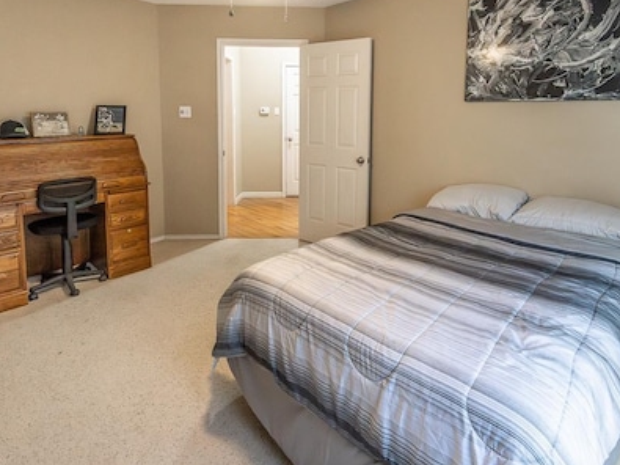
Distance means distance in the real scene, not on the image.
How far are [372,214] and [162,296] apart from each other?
2.06 metres

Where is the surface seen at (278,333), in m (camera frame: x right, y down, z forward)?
(-0.12, 0.39, 1.87)

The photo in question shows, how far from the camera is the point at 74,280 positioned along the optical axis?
12.2ft

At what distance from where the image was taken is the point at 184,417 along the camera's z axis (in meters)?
2.20

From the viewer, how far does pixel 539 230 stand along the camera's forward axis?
2.76 m

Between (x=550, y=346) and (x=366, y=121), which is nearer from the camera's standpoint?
(x=550, y=346)

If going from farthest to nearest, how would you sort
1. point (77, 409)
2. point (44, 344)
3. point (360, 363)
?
point (44, 344), point (77, 409), point (360, 363)

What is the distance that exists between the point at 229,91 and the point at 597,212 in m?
4.92

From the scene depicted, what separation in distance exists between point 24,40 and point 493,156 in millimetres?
3760

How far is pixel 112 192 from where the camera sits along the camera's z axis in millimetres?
3716

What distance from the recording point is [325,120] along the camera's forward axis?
15.0 feet

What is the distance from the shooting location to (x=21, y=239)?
3.25 m

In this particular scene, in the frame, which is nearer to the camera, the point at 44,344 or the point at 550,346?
the point at 550,346

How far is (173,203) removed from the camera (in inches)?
193

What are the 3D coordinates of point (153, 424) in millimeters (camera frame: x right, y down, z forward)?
(-702, 852, 2140)

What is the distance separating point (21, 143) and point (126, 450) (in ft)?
7.73

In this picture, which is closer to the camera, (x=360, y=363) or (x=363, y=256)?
(x=360, y=363)

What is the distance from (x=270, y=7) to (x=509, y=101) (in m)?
2.51

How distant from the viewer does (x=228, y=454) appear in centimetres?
197

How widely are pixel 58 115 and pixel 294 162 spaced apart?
13.1ft

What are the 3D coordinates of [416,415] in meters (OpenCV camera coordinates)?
(0.30, 0.51, 1.36)

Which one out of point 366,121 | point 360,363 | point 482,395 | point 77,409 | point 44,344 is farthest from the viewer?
point 366,121

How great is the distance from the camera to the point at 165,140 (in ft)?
15.6
